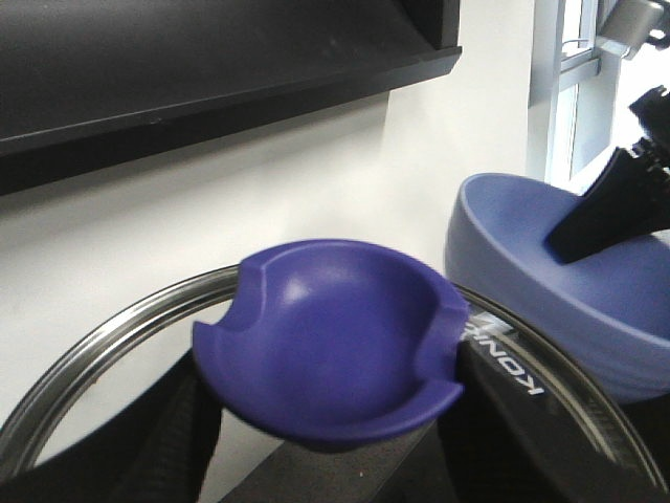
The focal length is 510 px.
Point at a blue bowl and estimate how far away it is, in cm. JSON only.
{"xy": [331, 350], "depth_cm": 11.3}
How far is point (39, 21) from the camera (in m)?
0.22
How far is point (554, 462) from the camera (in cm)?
7.3
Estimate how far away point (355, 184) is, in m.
0.49
